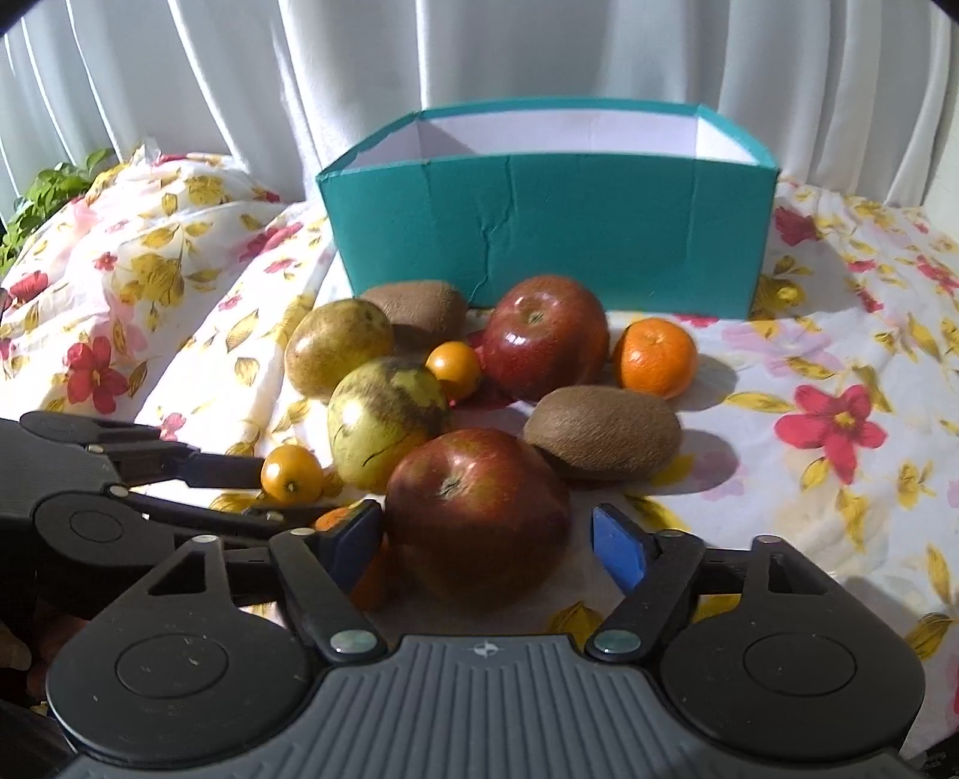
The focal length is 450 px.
How wide is the kiwi seen at (594, 434), for grasping purposes in inches? Tell me briefly.
Answer:
Width-wise, the kiwi seen at (594, 434) comes in at 1.5 in.
Which has the larger distance to the camera, the large red apple seen at (478, 509) or the kiwi seen at (594, 434)? Answer in a sentence.
Answer:
Depth comparison of the large red apple seen at (478, 509) and the kiwi seen at (594, 434): the farther is the kiwi.
Between the kiwi seen at (594, 434) and the tiny orange fruit seen at (654, 355), how far is it in inches? Answer in a sentence.
Answer:
distance from the tiny orange fruit seen at (654, 355) to the kiwi seen at (594, 434) is roughly 2.5 in
What does the kiwi seen at (594, 434) measure lengthwise in inches? Answer in a sentence.
Answer:
The longest visible dimension of the kiwi seen at (594, 434) is 2.7 in.
Teleop here, how wide is the large red apple seen at (478, 509) so I can set the jaws in inches? Answer in a sentence.
Answer:
The physical width of the large red apple seen at (478, 509) comes out to 2.2 in.
